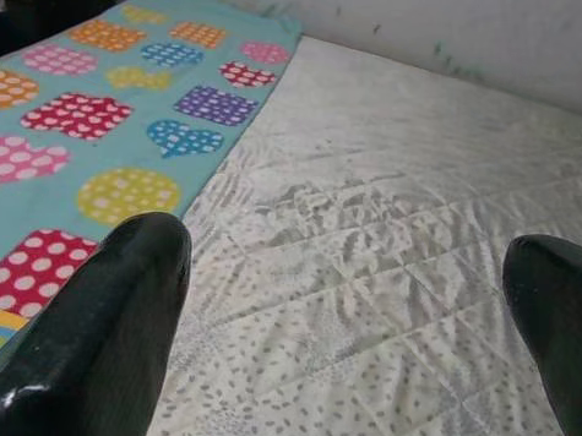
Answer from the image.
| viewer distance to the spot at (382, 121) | 105.3 centimetres |
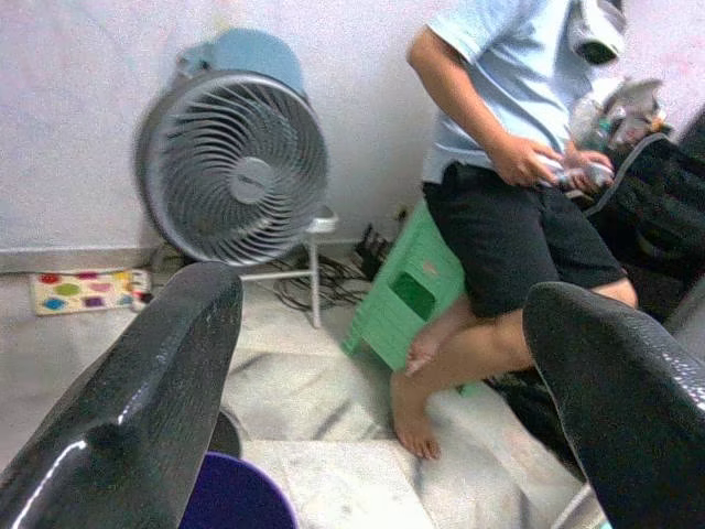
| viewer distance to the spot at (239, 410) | 106.4 centimetres |
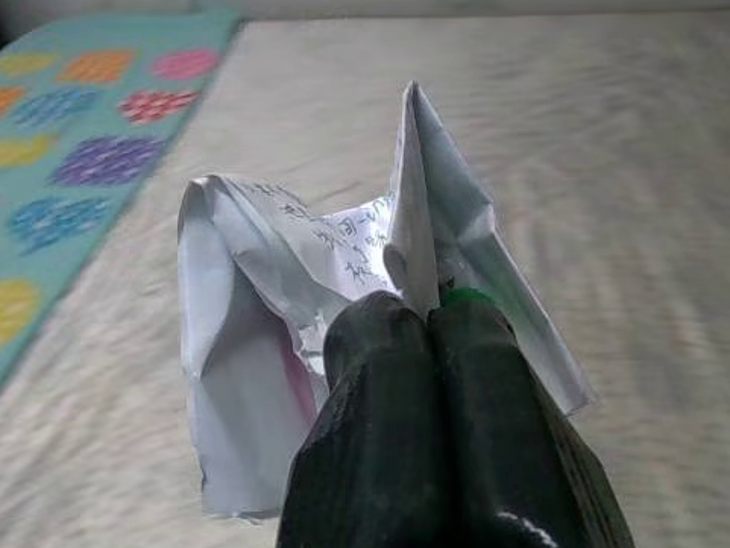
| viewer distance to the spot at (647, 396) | 52.5 centimetres |
